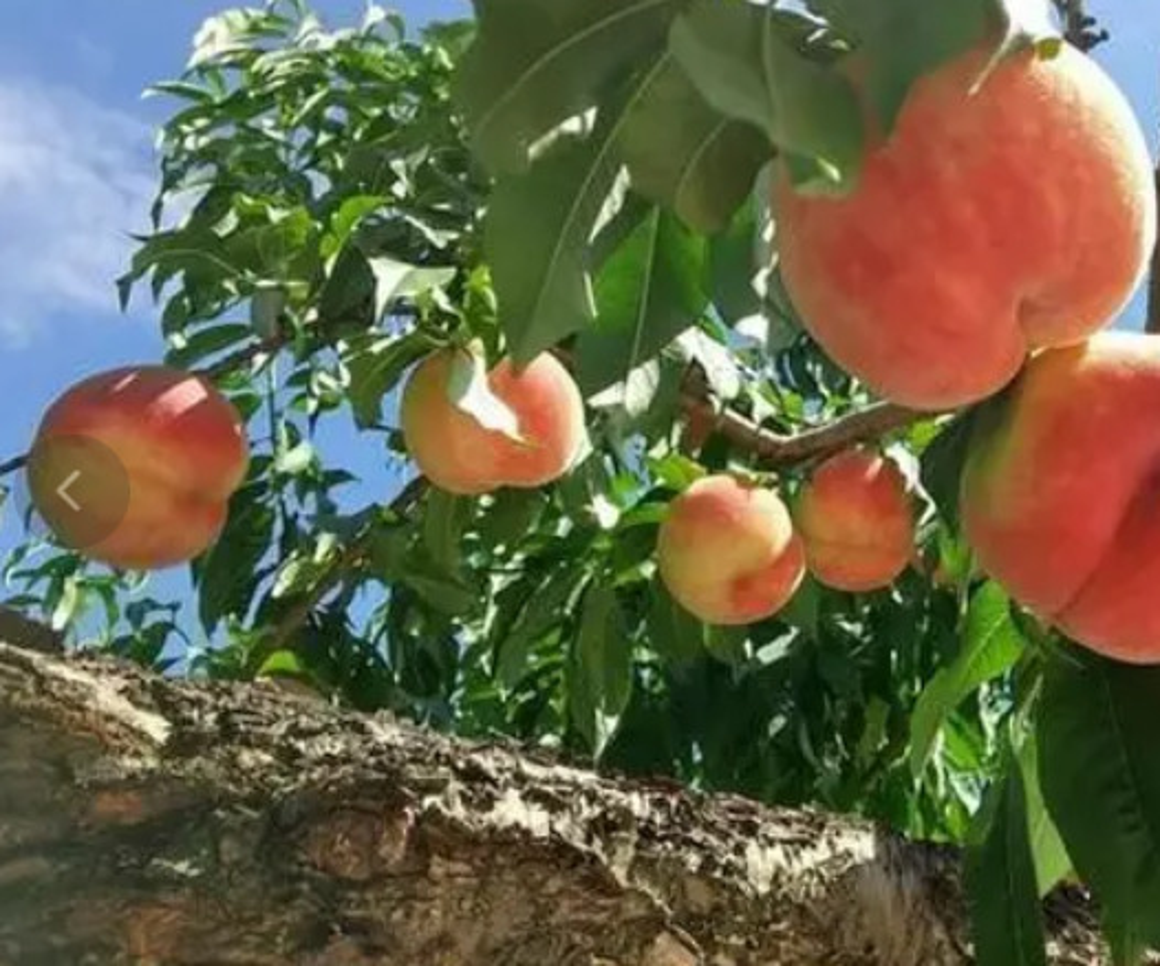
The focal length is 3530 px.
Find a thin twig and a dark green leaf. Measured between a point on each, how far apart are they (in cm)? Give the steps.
Thin twig: at (808, 437), depth ≈ 151.4 cm
Dark green leaf: at (548, 241), depth ≈ 101.2 cm
Difference in the image plane ≈ 11.8 cm
Depth difference = 151.4 - 101.2 = 50.2 cm
Total distance = √(difference in the image plane² + depth difference²) = √(11.8² + 50.2²) = 51.6 cm
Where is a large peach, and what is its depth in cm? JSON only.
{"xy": [137, 466], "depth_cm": 133.2}
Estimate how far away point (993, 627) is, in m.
1.245
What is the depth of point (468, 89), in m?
0.969
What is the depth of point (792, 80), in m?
0.907
